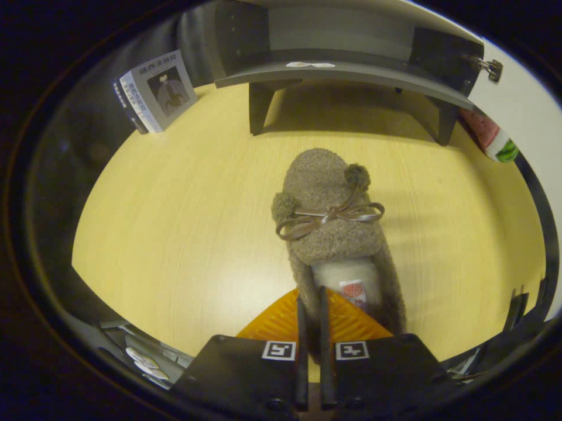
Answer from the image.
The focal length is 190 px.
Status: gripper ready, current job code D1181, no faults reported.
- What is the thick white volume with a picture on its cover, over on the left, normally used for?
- Reading
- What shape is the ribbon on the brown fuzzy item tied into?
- It is tied into a bow with two loops.
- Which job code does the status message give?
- D1181
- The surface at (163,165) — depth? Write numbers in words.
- twenty-seven centimetres
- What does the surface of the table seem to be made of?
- Light-coloured wood
